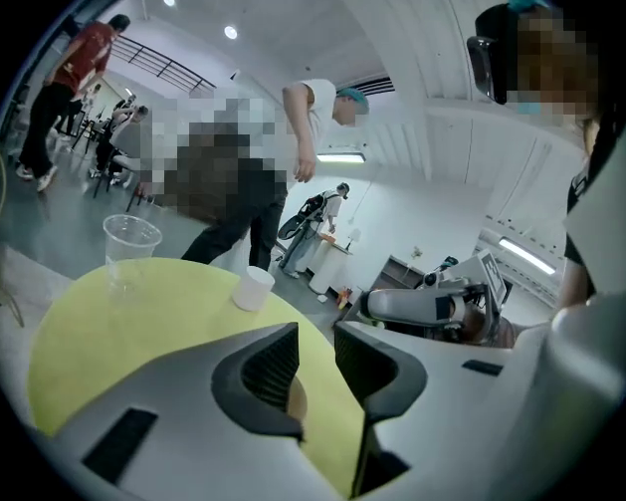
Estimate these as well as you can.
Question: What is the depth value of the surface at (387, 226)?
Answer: ~2201 mm.

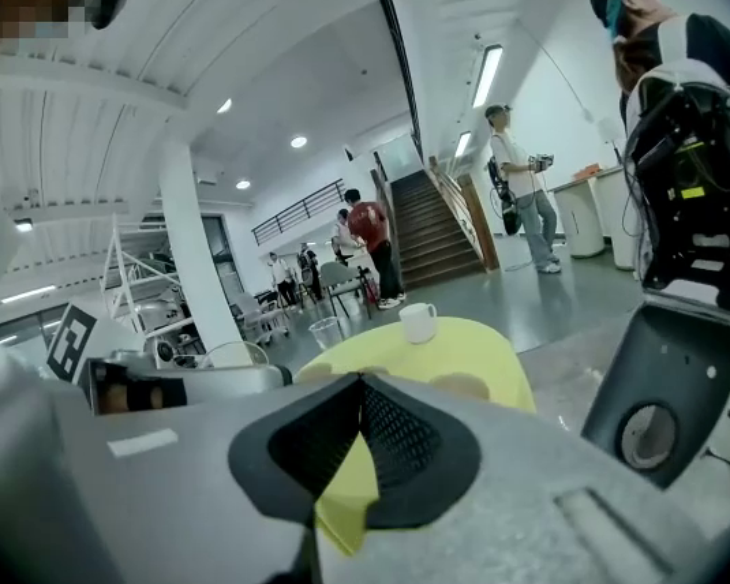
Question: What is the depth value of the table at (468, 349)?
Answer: ~459 mm.

